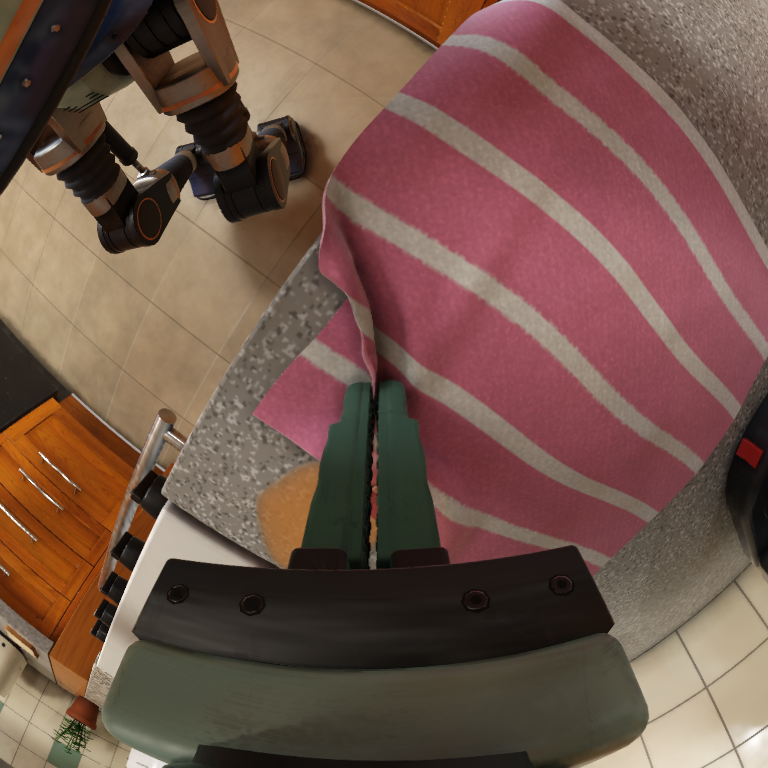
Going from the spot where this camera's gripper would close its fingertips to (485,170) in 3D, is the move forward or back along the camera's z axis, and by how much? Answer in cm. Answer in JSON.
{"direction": "back", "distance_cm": 3.9}

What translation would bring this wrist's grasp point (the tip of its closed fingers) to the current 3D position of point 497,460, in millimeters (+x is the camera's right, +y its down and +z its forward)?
(63, 34, 15)

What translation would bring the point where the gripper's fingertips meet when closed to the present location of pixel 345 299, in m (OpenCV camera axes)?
(-0.013, -0.042, -0.016)

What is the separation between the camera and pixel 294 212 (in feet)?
3.104

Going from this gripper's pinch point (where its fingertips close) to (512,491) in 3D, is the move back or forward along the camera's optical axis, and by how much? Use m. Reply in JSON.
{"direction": "forward", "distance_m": 0.024}

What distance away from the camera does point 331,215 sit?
0.128 m

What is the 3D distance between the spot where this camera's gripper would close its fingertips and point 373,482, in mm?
43

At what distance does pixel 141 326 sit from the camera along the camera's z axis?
106.0 centimetres

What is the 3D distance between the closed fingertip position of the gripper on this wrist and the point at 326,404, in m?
0.024

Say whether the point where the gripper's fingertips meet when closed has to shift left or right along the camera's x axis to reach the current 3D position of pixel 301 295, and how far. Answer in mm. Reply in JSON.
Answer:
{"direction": "left", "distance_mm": 32}

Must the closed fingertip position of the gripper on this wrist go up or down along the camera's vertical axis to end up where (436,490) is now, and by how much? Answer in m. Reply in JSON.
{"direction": "down", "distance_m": 0.047}

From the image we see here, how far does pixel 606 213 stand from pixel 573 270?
0.110 feet

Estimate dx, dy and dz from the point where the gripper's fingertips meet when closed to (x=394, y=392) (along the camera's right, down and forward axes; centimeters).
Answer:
(0.8, -0.3, -1.7)

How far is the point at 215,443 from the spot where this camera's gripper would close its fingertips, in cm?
9.0

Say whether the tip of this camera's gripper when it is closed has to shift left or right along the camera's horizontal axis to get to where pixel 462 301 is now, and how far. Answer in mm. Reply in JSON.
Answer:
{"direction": "right", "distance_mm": 37}

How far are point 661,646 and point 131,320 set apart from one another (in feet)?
5.192

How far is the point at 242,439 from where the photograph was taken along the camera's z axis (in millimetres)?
178

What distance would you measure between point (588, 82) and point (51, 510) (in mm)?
1383

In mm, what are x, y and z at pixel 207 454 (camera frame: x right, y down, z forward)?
(-96, 39, 182)

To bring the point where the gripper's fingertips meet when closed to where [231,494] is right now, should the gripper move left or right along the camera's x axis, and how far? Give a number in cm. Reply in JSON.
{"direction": "left", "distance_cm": 8.4}
